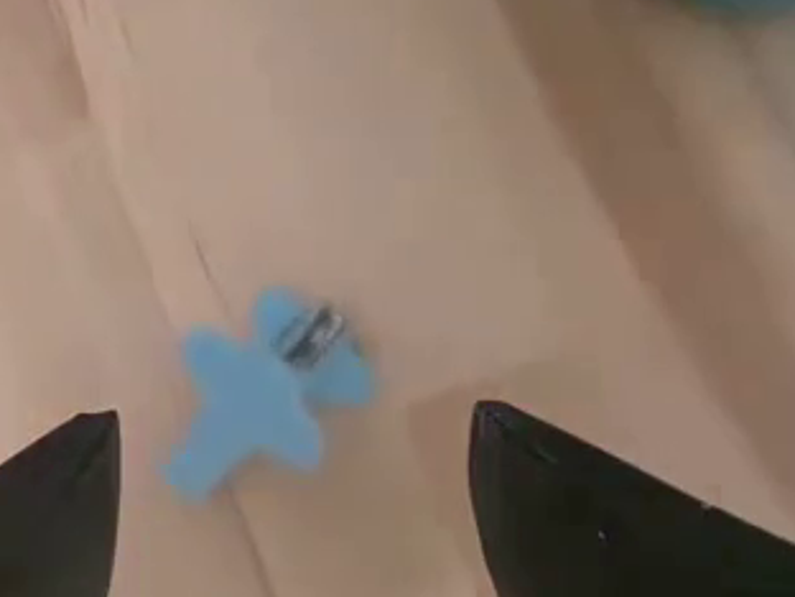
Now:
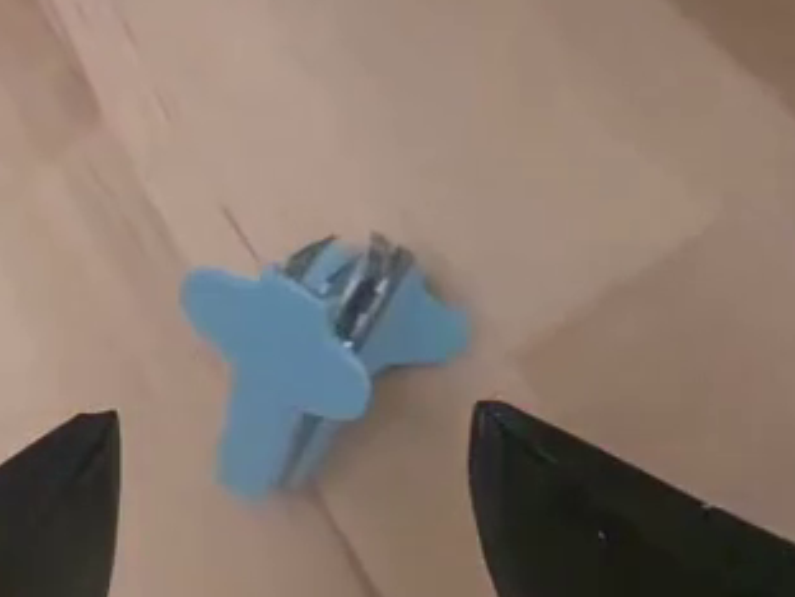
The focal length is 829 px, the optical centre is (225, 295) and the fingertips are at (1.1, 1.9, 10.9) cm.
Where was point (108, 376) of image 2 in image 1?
[69, 362]
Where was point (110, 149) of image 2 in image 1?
[94, 147]
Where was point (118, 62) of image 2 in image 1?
[111, 63]
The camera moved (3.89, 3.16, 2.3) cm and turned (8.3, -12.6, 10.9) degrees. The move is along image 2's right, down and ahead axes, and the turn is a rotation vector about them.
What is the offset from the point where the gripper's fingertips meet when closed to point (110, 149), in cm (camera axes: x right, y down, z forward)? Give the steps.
Same point in image 1: (94, 147)
Lens distortion: small
Without the rotation = (94, 147) rotated by (-8.3, 12.6, -10.9) degrees = (264, 279)
Disparity in x = 264 - 110 = 154 px
Pixels from centre = 264 - 225 = 39 px
Depth = (focal length * move right - pixels from centre * move ahead) / disparity = (829 * 3.89 - 39 * 2.3) / 154 = (3224.81 - 89.7) / 154 = 3135.11 / 154 = 20.4 cm
Right of the camera = (x - centre x) * depth / focal length = (110 - 225) * 20.4 / 829 = -2.8 cm
Down from the camera = (y - centre y) * depth / focal length = (149 - 295) * 20.4 / 829 = -3.6 cm
From the fingertips = (right, down, depth) - fingertips = (-2.8, -3.6, 20.4) - (1.1, 1.9, 10.9) = (-3.9, -5.5, 9.5) cm
Would closing now pinch that exact spot? no
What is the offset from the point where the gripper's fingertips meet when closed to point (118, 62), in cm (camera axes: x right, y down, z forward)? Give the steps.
Same point in image 1: (111, 63)
Lens distortion: small
Without the rotation = (111, 63) rotated by (-8.3, 12.6, -10.9) degrees = (265, 197)
Disparity in x = 265 - 118 = 147 px
Pixels from centre = 265 - 225 = 40 px
Depth = (focal length * move right - pixels from centre * move ahead) / disparity = (829 * 3.89 - 40 * 2.3) / 147 = (3224.81 - 92) / 147 = 3132.81 / 147 = 21.3 cm
Right of the camera = (x - centre x) * depth / focal length = (118 - 225) * 21.3 / 829 = -2.7 cm
Down from the camera = (y - centre y) * depth / focal length = (62 - 295) * 21.3 / 829 = -6.0 cm
From the fingertips = (right, down, depth) - fingertips = (-2.7, -6.0, 21.3) - (1.1, 1.9, 10.9) = (-3.8, -7.9, 10.4) cm
Would closing now pinch that exact spot? no
